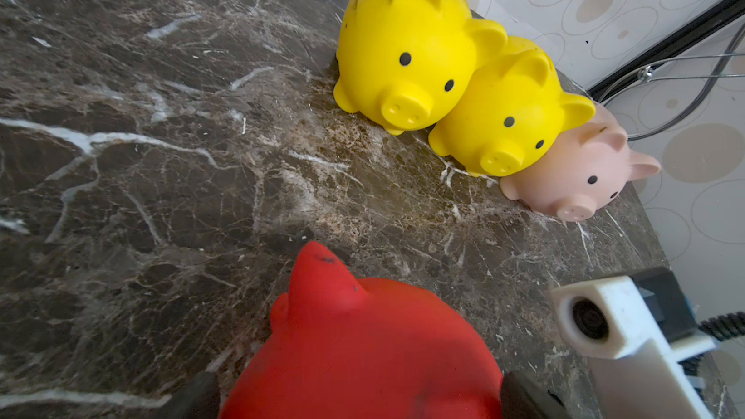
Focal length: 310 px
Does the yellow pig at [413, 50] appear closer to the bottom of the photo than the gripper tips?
No.
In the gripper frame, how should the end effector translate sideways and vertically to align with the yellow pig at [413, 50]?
3.5 centimetres right / 8.9 centimetres up.
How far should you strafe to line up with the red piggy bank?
0.2 centimetres right.
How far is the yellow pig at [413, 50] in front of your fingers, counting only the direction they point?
Roughly 15.2 centimetres.
